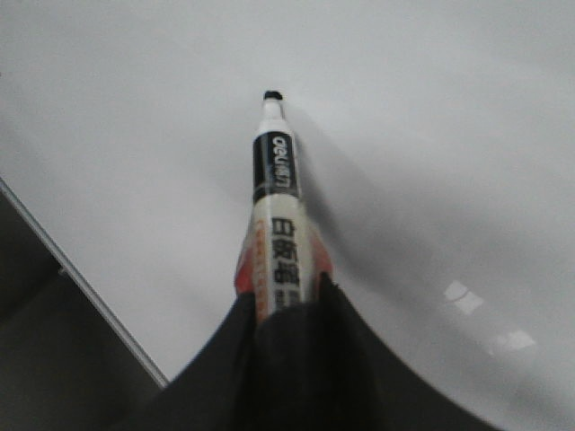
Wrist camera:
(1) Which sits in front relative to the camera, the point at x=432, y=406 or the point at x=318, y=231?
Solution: point at x=432, y=406
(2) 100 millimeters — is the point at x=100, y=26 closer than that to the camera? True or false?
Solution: false
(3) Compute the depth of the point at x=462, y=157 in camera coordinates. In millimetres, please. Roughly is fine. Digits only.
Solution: 131
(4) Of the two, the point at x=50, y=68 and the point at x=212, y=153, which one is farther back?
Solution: point at x=50, y=68
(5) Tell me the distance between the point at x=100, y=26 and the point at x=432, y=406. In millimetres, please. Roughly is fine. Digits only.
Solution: 236
